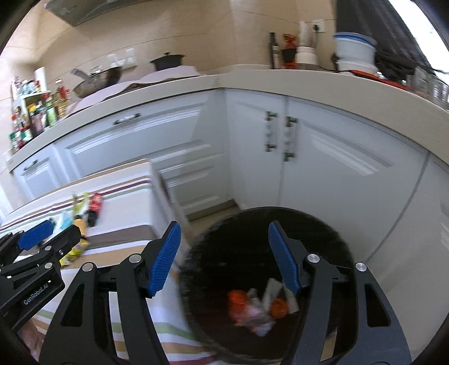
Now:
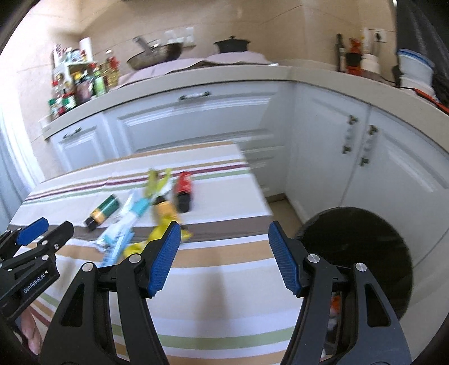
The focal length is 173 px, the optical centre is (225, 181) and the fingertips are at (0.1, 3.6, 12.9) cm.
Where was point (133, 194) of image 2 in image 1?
[62, 216]
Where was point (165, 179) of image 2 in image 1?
[82, 202]
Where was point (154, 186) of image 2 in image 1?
[75, 208]
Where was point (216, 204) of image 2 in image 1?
[114, 218]
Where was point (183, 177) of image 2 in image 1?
[93, 198]
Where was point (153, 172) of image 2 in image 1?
[74, 197]
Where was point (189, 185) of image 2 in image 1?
[95, 204]
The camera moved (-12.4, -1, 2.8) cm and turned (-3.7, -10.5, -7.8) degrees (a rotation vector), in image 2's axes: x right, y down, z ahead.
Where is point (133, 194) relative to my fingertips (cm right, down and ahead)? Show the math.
Same point in image 1: (62, 216)
Lens distortion: too large to triangulate
Estimated depth: about 23.5 cm
Right of the camera: about -13.9 cm
Down from the camera: about 2.0 cm
From the fingertips = (right, down, depth) - fingertips = (-13.9, 2.0, 23.5) - (0.1, 3.6, 12.9) = (-14.0, -1.6, 10.6) cm
Would closing now pinch that exact spot? no
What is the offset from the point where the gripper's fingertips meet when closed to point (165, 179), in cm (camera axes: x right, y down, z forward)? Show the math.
Same point in image 1: (82, 202)
Lens distortion: too large to triangulate
Estimated depth: about 26.1 cm
Right of the camera: about -9.5 cm
Down from the camera: about -0.3 cm
From the fingertips = (right, down, depth) - fingertips = (-9.5, -0.3, 26.1) - (0.1, 3.6, 12.9) = (-9.6, -3.9, 13.2) cm
Would closing now pinch that exact spot? no
